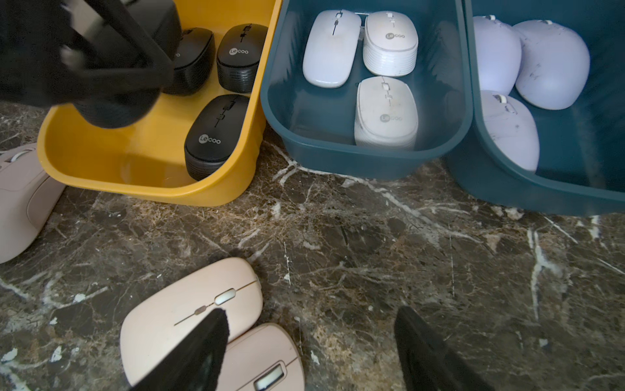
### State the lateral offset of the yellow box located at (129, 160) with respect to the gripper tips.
19 cm to the left or so.

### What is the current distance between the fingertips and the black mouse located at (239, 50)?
That's about 25 cm.

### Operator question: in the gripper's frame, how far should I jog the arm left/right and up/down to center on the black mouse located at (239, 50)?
Move the gripper 8 cm to the left and 11 cm up.

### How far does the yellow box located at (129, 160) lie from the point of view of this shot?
23 cm or so.

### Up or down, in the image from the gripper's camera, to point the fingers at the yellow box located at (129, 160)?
Up, toward the yellow box located at (129, 160).

